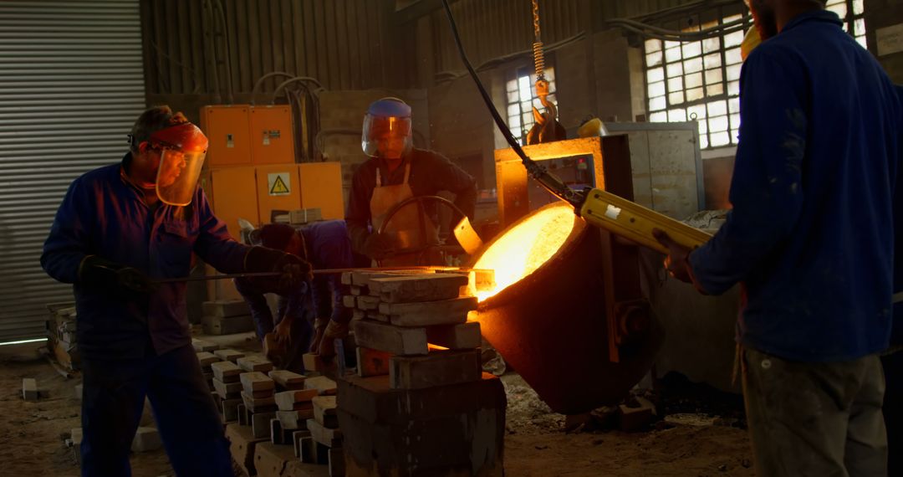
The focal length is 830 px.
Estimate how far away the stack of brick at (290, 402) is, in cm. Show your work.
Edge pixels: (287, 370), (289, 443)
True size ≈ 37.3 cm
Size in the image = √((289 − 287)² + (443 − 370)²) = 73 px
Distance = focal length × true size ÷ size in the image = 830 × 37.3 ÷ 73 = 424.1 cm
